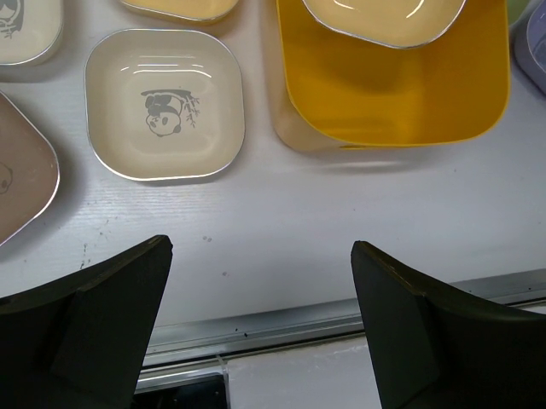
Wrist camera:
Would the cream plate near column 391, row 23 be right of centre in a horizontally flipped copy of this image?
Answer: no
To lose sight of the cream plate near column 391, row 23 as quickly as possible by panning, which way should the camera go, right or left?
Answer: left
